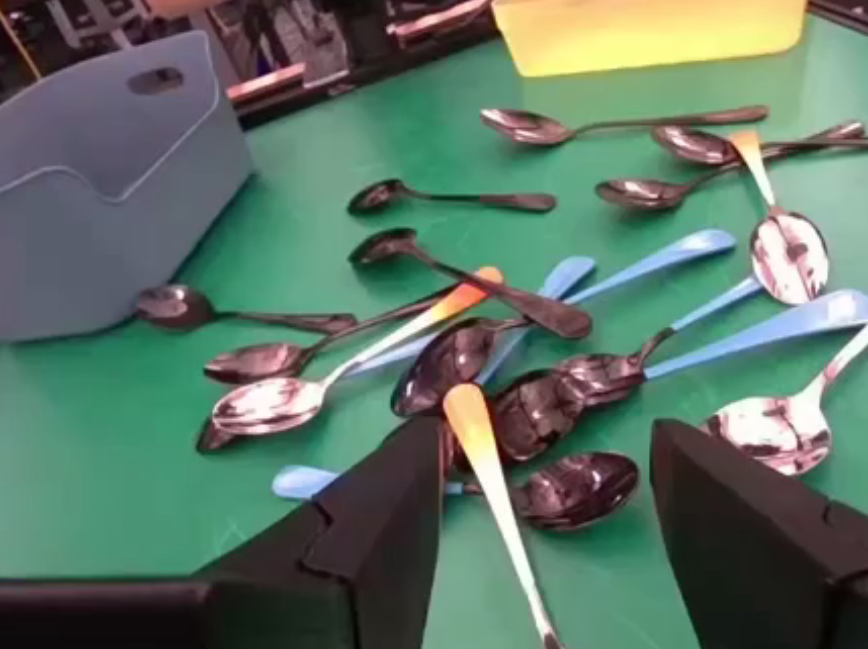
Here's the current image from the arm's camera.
The in-plane displacement between the gripper axis and the orange-handled spoon located at (x=512, y=536) amounts to 0.0 in left and 3.9 in down.
In camera coordinates, the orange-handled spoon located at (x=512, y=536) has a depth of 9.7 in.
